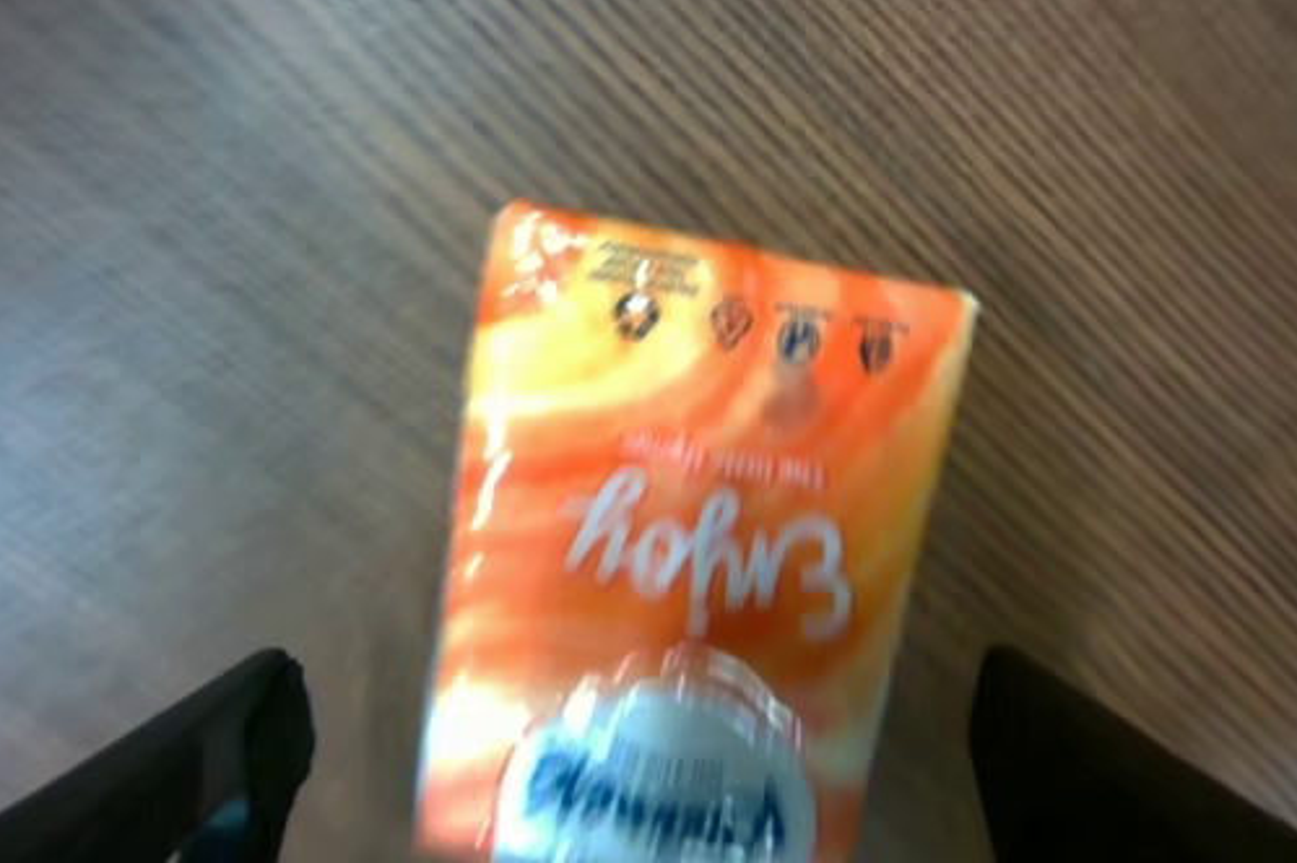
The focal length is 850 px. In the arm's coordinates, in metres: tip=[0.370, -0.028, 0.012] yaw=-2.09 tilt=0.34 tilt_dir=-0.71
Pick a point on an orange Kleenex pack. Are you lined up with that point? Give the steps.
Orange Kleenex pack: pixel (710, 380)
Going straight down, the gripper lands at: (632, 695)
Error right in the picture: about 0.008 m
Error up in the picture: about 0.036 m
Picture right, in the arm's axes = (cos(yaw), sin(yaw)) = (cos(-2.09), sin(-2.09)) = (-0.496, -0.868)
Picture up, in the arm's axes = (-sin(yaw), cos(yaw)) = (0.868, -0.496)
Move = error right * picture right + error up * picture up = 0.008 * (-0.496, -0.868) + 0.036 * (0.868, -0.496) = (0.027, -0.025) m
Target = tip + move = (0.370, -0.028) + (0.027, -0.025) = (0.397, -0.053) m
Length of the move = sqrt(0.027^2 + (-0.025)^2) = 0.037 m
Lined up (within 0.02 m)? 0.037 >= 0.02, so no
